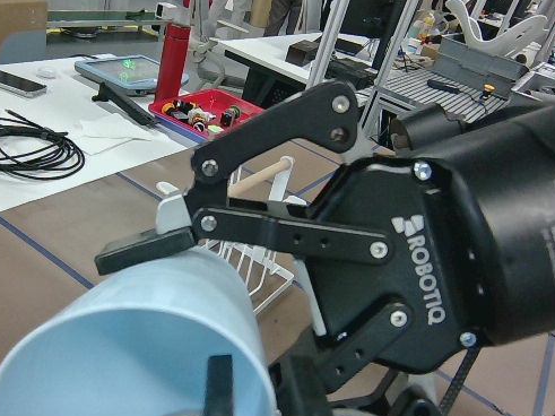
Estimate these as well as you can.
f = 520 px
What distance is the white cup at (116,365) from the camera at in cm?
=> approximately 20.0 centimetres
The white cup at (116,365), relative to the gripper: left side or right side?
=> left
